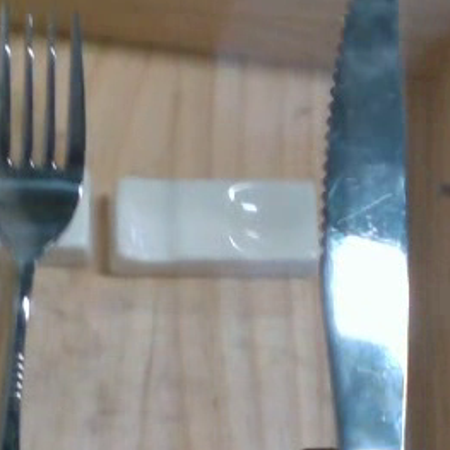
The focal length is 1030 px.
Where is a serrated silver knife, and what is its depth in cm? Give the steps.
Pixel: (363, 243)
Edge pixels: (324, 225), (406, 225)
Apparent size = 406 - 324 = 82 px
Actual size: about 1.3 cm
Depth = focal length * actual size / apparent size = 1030 * 1.3 / 82 = 16.3 cm
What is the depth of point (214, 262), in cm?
37.6
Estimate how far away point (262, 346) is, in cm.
38.2
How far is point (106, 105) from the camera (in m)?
0.402
